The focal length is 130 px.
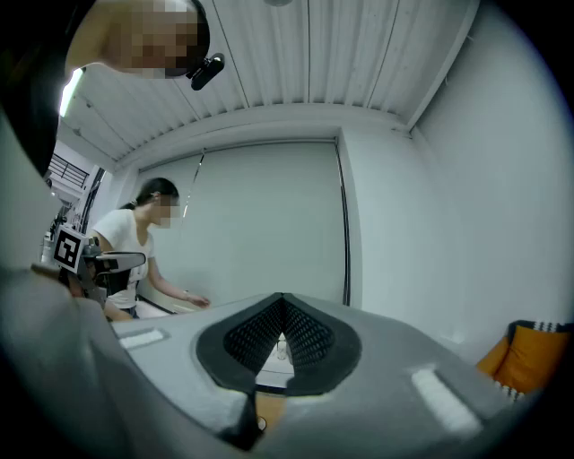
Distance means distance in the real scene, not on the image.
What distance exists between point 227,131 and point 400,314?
2584mm

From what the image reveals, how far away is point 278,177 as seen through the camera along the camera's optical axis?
1433mm

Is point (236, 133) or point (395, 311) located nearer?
point (395, 311)

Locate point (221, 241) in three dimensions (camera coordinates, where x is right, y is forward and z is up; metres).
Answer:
(-0.659, 1.304, -0.149)

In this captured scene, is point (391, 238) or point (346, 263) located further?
point (346, 263)

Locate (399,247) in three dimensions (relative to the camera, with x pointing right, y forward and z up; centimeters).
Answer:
(96.2, 93.8, -17.6)

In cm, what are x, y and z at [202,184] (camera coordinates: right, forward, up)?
(-104.6, 148.3, 53.6)

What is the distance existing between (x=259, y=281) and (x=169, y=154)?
2.349 m

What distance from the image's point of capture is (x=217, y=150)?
5.261 feet

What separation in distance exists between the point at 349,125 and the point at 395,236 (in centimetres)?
131.1

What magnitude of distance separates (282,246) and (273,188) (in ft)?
2.022

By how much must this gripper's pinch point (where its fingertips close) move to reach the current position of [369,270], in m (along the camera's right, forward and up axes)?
(0.661, 0.819, -0.284)

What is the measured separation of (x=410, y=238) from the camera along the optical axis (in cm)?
94.4

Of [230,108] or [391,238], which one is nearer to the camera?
[391,238]

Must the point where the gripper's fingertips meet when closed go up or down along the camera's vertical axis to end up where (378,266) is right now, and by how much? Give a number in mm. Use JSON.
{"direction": "down", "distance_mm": 262}

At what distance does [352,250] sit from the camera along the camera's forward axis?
1.113 metres

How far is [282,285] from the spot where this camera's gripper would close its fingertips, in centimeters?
119.5

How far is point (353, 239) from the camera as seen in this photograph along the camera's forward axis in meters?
1.111

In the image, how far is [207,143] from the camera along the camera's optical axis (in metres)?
1.536

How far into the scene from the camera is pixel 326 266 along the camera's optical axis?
3.959ft

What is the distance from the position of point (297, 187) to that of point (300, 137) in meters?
0.710

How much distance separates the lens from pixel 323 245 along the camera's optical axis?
125.4cm

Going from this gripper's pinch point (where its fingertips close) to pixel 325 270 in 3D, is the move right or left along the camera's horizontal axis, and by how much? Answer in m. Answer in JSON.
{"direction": "right", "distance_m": 0.372}

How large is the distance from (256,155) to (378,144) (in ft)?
4.696

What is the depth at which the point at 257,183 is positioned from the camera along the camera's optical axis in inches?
56.35
